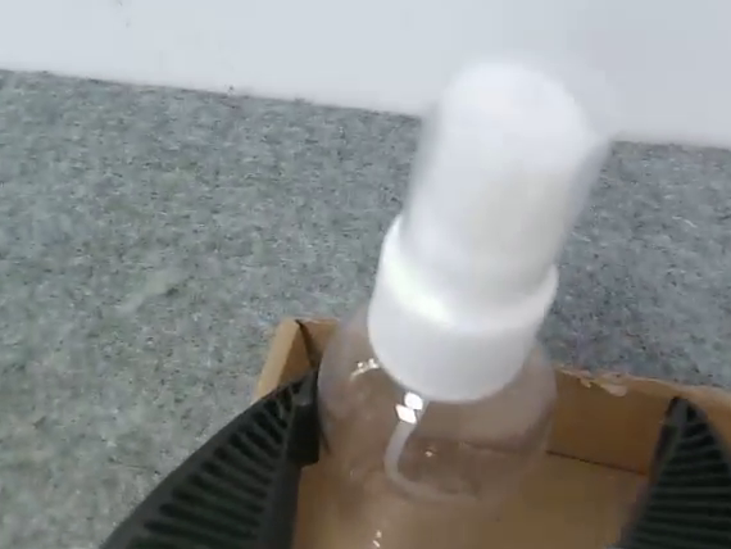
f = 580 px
> Estimate depth: the cardboard box at pixel (598, 411). Answer in a sentence.
The distance between the lens and the cardboard box at pixel (598, 411) is 157 mm.
> Work out how far the surface at (308, 13) is from the camera's viewpoint. Answer in a sentence.
The estimated depth of the surface at (308, 13) from the camera is 239 mm.
> For this image, determine the depth of the surface at (526, 515). Answer in a sentence.
Relative to the camera, the surface at (526, 515) sits at a depth of 172 mm.
